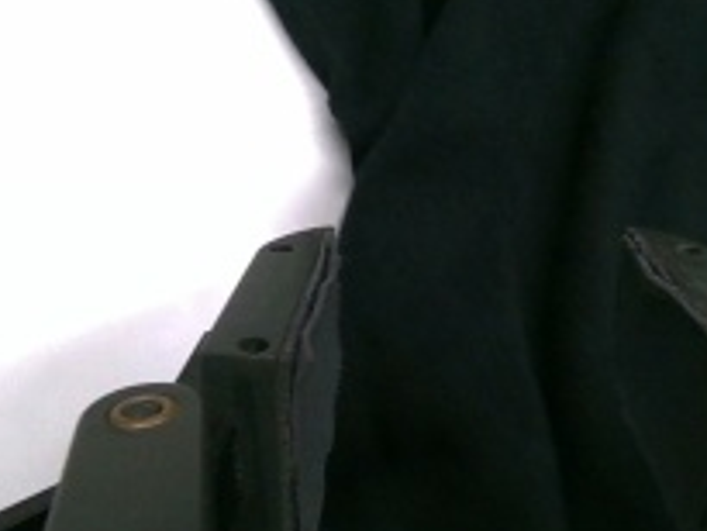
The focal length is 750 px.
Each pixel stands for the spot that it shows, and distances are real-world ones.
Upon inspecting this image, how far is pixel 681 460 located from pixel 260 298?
5.2cm

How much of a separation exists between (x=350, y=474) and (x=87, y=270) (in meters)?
0.066

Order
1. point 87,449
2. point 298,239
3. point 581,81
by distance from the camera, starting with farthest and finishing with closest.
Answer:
point 581,81
point 298,239
point 87,449

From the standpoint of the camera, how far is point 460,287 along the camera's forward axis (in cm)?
17.6

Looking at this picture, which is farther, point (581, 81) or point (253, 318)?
point (581, 81)

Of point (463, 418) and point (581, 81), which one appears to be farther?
point (581, 81)

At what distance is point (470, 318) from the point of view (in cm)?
17.3

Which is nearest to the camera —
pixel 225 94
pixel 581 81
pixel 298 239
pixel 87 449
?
pixel 87 449

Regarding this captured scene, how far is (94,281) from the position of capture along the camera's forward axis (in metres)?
0.153

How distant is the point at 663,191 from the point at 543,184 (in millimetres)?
39

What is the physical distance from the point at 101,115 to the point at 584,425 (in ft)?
0.425

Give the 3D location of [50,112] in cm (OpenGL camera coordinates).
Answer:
(-6.4, 3.3, -16.7)

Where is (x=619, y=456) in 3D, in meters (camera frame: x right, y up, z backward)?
(0.061, -0.044, -0.166)

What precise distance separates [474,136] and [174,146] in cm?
7.6

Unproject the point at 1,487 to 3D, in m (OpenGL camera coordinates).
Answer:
(-0.059, -0.038, -0.132)

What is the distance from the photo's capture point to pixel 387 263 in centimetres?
17.4

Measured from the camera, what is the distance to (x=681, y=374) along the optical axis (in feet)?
0.271

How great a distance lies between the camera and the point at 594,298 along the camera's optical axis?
184 millimetres

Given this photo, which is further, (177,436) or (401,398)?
(401,398)

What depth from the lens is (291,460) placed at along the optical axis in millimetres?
79

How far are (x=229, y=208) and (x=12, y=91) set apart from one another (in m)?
0.051

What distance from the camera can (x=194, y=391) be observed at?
0.077 m

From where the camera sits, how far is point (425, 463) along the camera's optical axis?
15.8cm
